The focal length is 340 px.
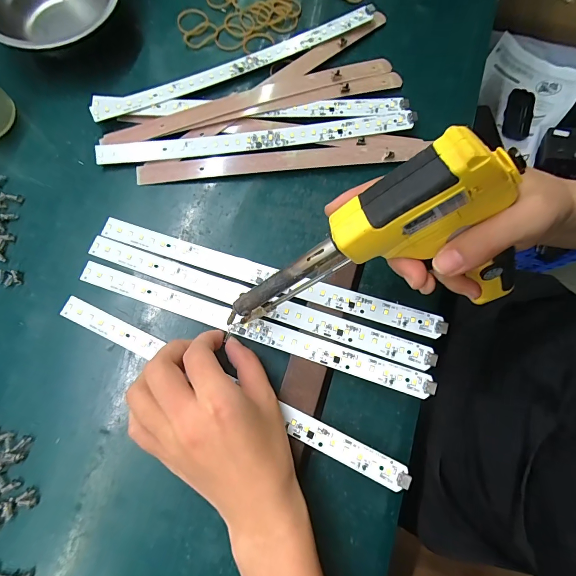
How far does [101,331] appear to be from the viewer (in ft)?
0.892

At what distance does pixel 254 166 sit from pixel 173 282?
12.5 cm

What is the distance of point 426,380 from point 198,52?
36.9 centimetres

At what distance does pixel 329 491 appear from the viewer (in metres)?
0.253

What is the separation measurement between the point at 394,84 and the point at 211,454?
1.169 feet

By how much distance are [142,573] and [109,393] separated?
0.411ft

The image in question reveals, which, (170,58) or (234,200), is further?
(170,58)

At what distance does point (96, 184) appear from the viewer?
304 millimetres

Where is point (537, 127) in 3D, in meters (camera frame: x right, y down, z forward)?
(0.540, -0.347, 0.738)

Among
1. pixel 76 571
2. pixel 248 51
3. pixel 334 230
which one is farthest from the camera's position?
pixel 248 51

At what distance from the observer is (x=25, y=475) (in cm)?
24.8

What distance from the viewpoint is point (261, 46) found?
347 mm

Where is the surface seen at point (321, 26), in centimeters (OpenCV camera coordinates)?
(3.4, -26.2, 34.3)

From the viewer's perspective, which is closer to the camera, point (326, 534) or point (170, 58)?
point (326, 534)

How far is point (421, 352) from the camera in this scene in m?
0.246

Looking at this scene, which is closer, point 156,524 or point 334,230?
point 334,230

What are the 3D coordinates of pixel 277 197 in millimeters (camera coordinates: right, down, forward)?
(-9, -81, 306)

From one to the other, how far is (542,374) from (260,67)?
0.364 m

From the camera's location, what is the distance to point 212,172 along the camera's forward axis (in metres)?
0.305

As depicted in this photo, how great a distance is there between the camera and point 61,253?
286 millimetres

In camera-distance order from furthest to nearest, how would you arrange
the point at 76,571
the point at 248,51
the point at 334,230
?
1. the point at 248,51
2. the point at 76,571
3. the point at 334,230

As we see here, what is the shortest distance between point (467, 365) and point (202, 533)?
0.286m

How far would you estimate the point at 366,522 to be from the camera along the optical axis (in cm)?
24.9
